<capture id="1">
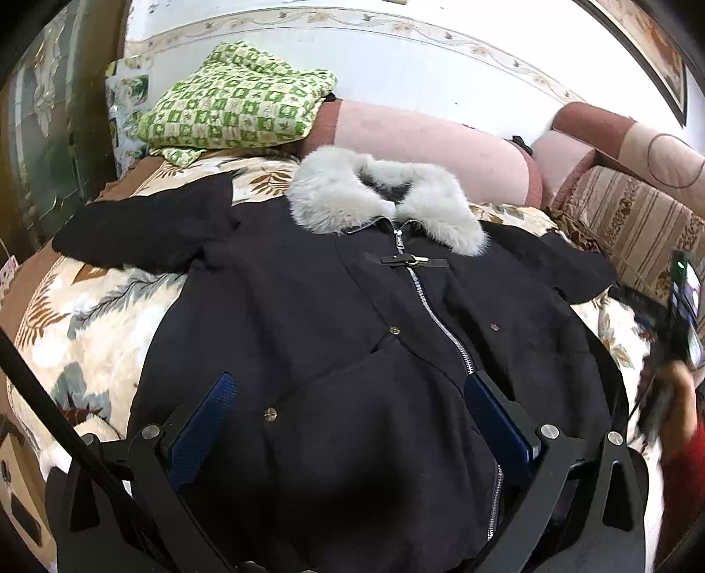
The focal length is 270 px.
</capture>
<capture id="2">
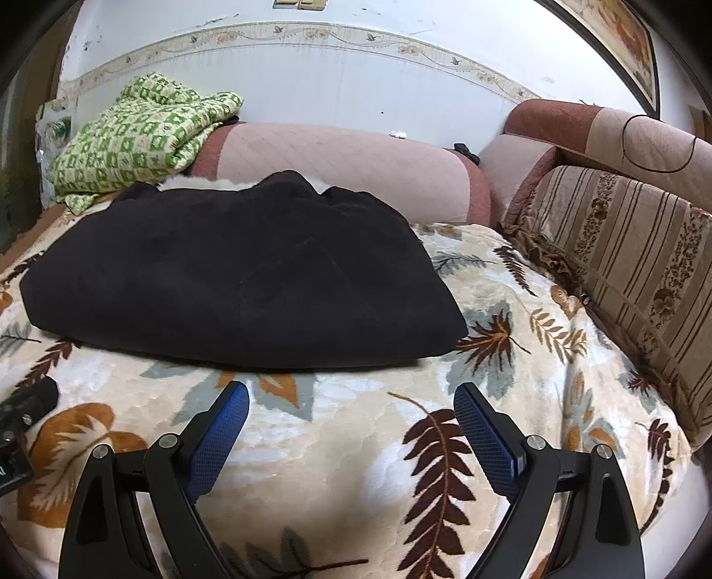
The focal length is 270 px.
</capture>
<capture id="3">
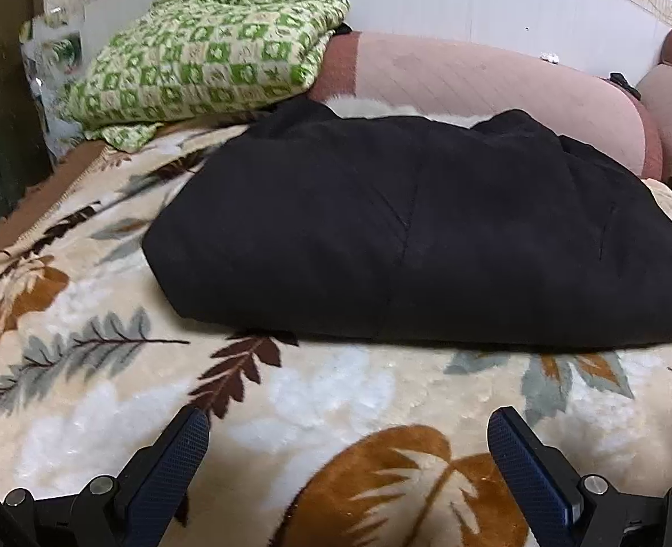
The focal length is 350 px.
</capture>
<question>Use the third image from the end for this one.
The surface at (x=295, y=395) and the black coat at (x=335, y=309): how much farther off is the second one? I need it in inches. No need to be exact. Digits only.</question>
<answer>3</answer>
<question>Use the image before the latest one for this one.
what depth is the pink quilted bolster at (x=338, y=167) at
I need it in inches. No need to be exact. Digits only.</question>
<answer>21</answer>
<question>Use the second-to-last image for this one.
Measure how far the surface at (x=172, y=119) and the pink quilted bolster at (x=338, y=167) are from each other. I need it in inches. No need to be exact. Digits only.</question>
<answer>16</answer>
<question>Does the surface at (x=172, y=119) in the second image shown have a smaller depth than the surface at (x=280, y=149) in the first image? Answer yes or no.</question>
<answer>Yes.</answer>
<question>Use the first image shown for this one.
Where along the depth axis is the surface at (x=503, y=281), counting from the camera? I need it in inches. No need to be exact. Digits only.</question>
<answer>13</answer>
